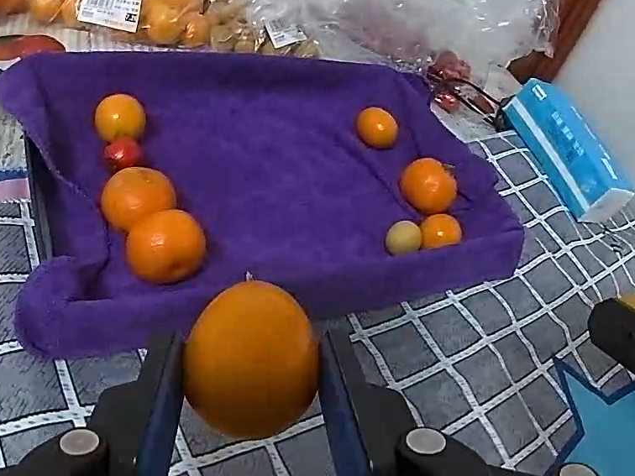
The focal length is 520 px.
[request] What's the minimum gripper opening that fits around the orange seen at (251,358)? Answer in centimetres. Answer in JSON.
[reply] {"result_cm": 2.9}
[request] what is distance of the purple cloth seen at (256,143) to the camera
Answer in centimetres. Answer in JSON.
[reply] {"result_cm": 38.2}
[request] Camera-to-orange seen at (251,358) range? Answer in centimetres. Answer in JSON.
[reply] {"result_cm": 10.4}
